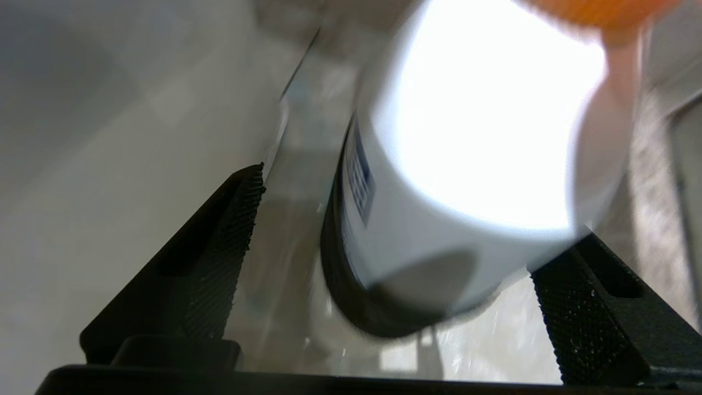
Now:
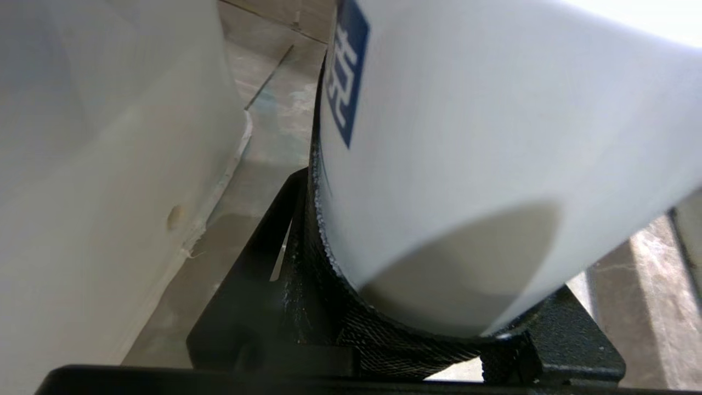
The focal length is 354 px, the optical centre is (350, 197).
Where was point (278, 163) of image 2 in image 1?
[312, 148]
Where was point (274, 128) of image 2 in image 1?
[306, 116]
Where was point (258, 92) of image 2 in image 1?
[290, 82]
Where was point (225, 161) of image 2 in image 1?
[266, 151]
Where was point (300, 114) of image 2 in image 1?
[328, 100]
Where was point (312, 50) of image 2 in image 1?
[338, 33]
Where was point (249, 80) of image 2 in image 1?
[282, 70]
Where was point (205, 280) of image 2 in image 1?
[258, 254]
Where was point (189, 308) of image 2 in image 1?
[247, 277]
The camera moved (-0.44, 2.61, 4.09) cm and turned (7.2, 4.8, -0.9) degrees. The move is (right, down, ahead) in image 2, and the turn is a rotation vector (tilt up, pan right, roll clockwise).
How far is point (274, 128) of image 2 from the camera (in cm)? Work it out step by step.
In image 1: (306, 116)
Lens distortion: small
With the camera's turn undone = (306, 116) rotated by (-7.2, -4.8, 0.9) degrees = (278, 160)
Shift in y = 160 - 128 = 32 px
Pixels from centre = 160 - 197 = -37 px
Depth = (focal length × move down - pixels from centre × move ahead) / shift = (354 × 2.61 - (-37) × 4.09) / 32 = (923.94 - (-151.33)) / 32 = 1075.27 / 32 = 33.6 cm
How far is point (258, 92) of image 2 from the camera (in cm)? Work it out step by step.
In image 1: (290, 82)
Lens distortion: small
With the camera's turn undone = (290, 82) rotated by (-7.2, -4.8, 0.9) degrees = (263, 127)
Shift in y = 127 - 92 = 35 px
Pixels from centre = 127 - 197 = -70 px
Depth = (focal length × move down - pixels from centre × move ahead) / shift = (354 × 2.61 - (-70) × 4.09) / 35 = (923.94 - (-286.3)) / 35 = 1210.24 / 35 = 34.6 cm
